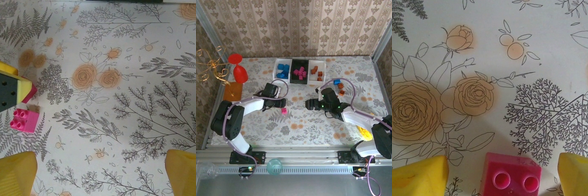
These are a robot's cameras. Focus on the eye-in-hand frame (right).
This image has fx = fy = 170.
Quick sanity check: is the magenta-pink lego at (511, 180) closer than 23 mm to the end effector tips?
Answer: Yes.
